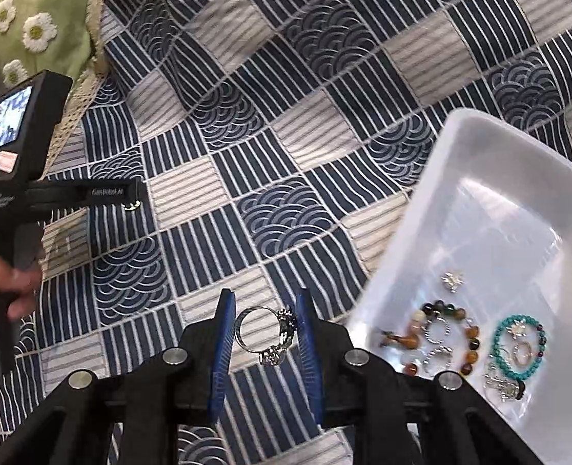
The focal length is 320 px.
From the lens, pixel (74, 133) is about 30.5 centimetres away.
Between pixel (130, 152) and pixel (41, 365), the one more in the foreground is pixel (41, 365).
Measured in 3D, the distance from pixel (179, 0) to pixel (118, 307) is 31.0 centimetres.
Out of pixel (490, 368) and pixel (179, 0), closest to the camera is pixel (490, 368).
